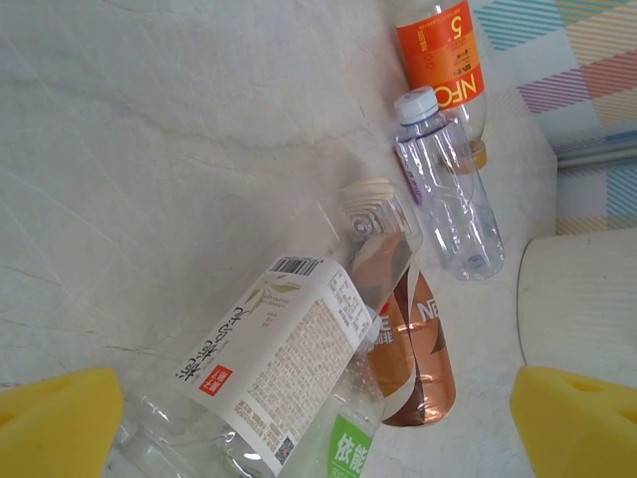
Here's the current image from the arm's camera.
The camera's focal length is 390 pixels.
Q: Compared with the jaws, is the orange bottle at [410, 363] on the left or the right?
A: right
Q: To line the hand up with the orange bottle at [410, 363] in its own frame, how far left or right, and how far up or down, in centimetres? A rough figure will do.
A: right 6 centimetres; down 10 centimetres
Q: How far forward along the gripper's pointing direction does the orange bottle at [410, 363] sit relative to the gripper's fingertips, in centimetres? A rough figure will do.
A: roughly 12 centimetres
